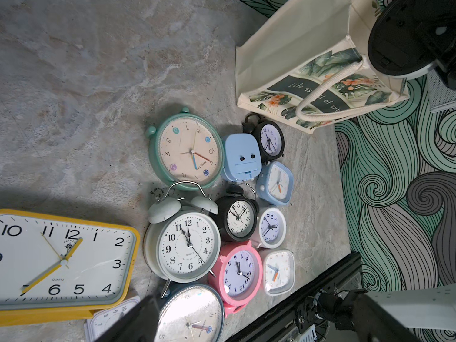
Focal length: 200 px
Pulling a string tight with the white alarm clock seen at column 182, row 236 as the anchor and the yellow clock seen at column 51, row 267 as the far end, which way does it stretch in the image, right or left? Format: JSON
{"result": "left"}
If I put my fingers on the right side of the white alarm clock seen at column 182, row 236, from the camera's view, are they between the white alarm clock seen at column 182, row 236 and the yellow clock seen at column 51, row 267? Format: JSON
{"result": "no"}
